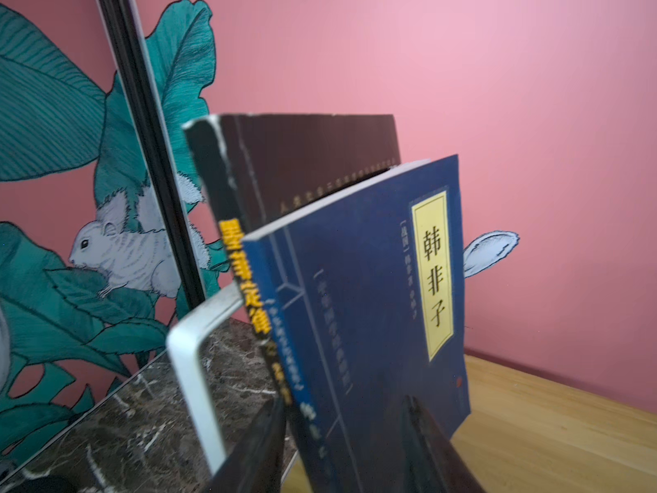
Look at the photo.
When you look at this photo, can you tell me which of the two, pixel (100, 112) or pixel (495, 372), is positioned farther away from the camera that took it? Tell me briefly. My answer is pixel (100, 112).
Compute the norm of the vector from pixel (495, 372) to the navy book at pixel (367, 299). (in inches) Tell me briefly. Around 8.3 in.
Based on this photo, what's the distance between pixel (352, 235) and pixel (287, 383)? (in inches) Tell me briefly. They're about 2.1 in apart.
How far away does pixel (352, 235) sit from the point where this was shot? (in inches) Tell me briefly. 4.2 in from the camera.
